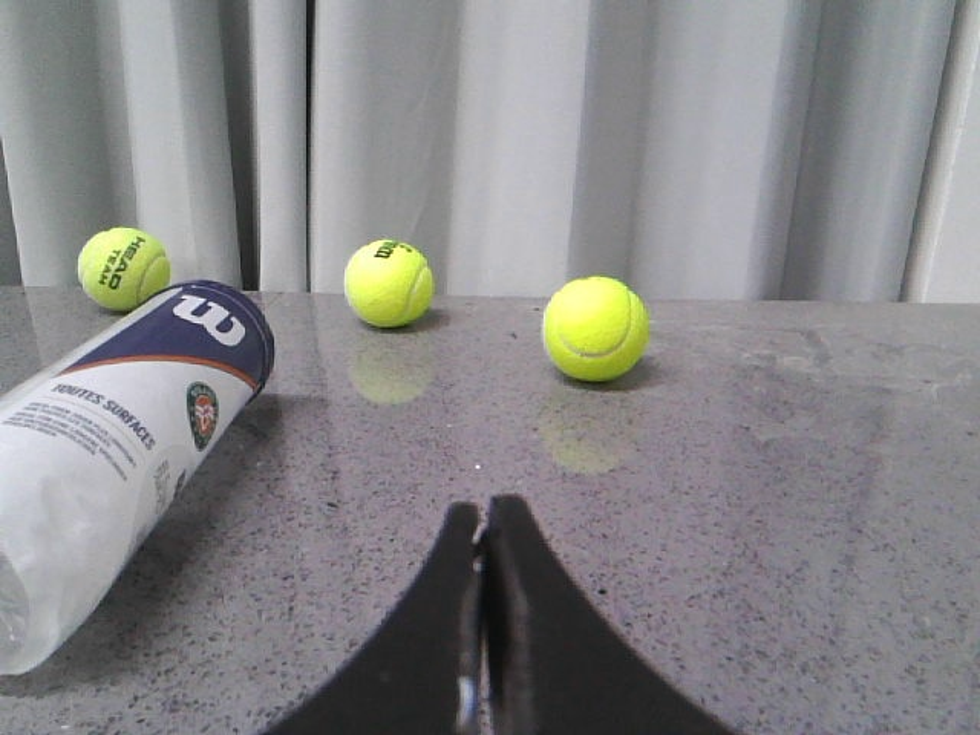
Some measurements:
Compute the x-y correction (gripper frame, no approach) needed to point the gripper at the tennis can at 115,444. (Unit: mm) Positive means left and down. 132, 52
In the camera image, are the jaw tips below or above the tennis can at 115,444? below
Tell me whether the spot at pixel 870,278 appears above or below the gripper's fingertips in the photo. above
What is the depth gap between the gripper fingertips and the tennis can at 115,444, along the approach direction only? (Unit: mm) 136
